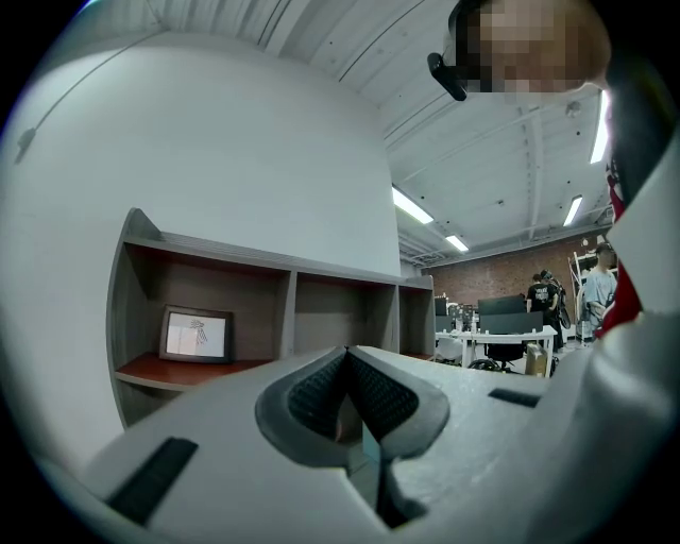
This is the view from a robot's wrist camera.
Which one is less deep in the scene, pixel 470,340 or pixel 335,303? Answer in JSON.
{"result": "pixel 335,303"}
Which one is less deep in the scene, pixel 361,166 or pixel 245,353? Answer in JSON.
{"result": "pixel 245,353"}
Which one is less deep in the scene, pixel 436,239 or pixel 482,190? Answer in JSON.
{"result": "pixel 482,190"}
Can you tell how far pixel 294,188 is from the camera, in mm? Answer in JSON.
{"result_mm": 470}
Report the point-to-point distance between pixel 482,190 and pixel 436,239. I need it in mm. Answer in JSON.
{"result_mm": 1916}
